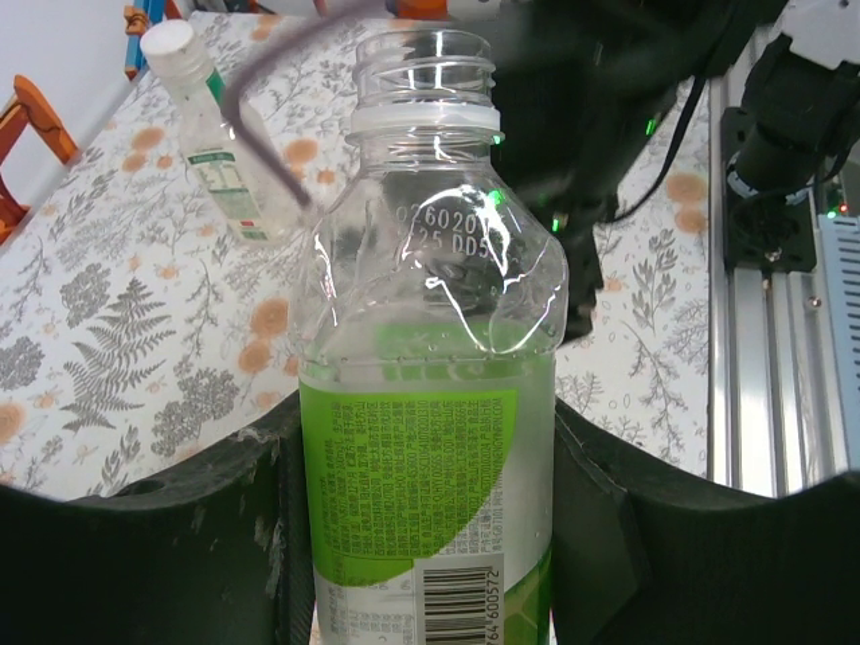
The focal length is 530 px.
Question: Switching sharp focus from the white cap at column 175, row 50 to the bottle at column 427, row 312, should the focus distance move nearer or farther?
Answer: Nearer

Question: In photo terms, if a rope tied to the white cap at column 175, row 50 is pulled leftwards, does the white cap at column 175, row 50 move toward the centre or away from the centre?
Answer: Away from the centre

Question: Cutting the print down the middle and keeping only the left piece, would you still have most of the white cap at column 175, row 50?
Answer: Yes

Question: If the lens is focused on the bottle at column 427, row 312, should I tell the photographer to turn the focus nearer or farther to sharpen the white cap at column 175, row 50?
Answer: Farther

